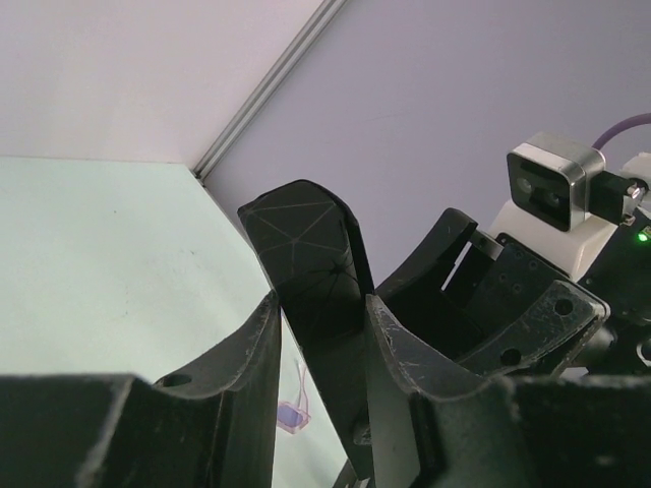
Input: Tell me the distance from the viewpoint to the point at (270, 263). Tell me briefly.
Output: About 144mm.
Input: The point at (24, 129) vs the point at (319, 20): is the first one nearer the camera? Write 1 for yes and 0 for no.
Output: 1
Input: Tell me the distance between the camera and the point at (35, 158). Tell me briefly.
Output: Close to 629mm.
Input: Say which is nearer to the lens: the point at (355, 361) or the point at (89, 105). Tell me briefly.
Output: Closer: the point at (355, 361)
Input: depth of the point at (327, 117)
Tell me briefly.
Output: Roughly 867mm.
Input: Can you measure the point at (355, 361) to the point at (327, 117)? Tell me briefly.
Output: ~777mm
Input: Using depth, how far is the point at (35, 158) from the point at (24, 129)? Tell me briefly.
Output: Around 64mm, point to point.
